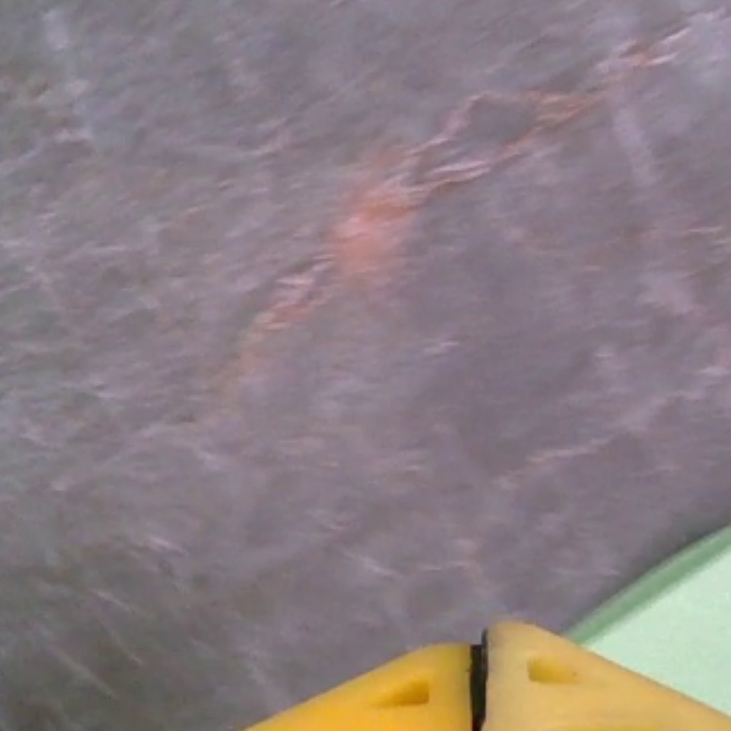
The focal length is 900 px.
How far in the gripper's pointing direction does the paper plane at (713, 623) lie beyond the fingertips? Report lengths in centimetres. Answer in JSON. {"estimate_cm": 5.9}
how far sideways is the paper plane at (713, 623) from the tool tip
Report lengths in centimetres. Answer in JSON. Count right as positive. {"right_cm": 4.1}
